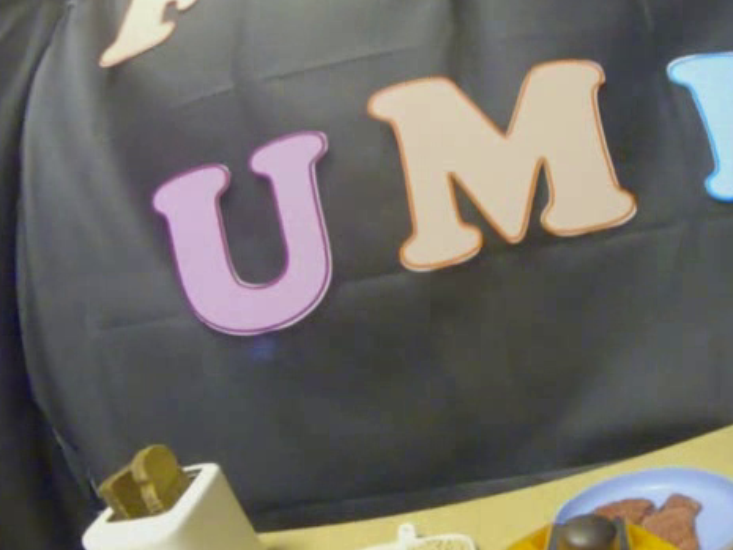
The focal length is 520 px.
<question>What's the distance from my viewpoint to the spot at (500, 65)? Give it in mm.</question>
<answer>768</answer>
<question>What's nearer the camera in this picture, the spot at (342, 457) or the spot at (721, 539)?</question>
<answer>spot at (721, 539)</answer>
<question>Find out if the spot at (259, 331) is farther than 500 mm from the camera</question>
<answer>Yes.</answer>
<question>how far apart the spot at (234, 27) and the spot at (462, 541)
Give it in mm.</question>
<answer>985</answer>
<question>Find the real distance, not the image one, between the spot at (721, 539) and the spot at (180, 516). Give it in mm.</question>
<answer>497</answer>
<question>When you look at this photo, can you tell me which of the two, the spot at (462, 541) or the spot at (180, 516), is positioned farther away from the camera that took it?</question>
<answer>spot at (462, 541)</answer>
